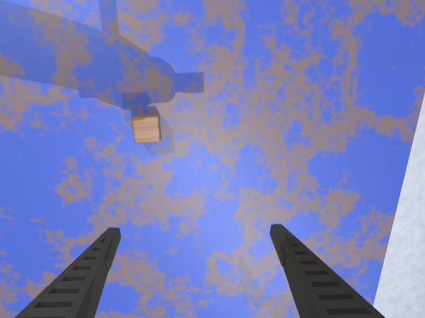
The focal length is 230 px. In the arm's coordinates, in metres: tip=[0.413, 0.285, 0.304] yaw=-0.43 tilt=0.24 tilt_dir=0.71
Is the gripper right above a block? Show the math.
Block: pixel (146, 128)
Spot straight below the gripper: (178, 144)
Error right in the image ≈ -0.038 m
Error up in the image ≈ 0.029 m
Image right, in the arm's axes = (cos(yaw), sin(yaw)) = (cos(-0.43), sin(-0.43)) = (0.909, -0.417)
Image up, in the arm's axes = (-sin(yaw), cos(yaw)) = (0.417, 0.909)
Move = error right × image right + error up × image up = -0.038 × (0.909, -0.417) + 0.029 × (0.417, 0.909) = (-0.022, 0.042) m
Target = tip + move = (0.413, 0.285) + (-0.022, 0.042) = (0.391, 0.327) m
Length of the move = √((-0.022)² + 0.042²) = 0.047 m
Lined up (within 0.02 m)? 0.047 ≥ 0.02, so no
